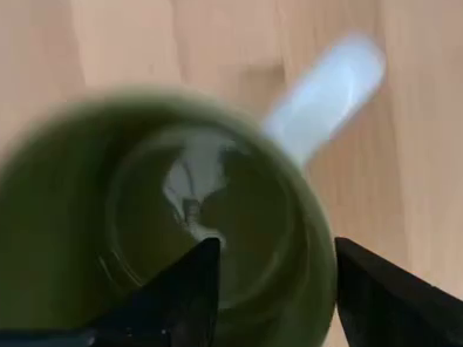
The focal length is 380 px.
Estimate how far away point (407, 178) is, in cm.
17.7
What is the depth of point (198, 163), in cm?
17.0
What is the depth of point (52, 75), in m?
0.18
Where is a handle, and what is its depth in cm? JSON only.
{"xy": [333, 92], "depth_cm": 17.4}
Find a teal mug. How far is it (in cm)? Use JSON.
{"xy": [148, 175], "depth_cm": 17.1}
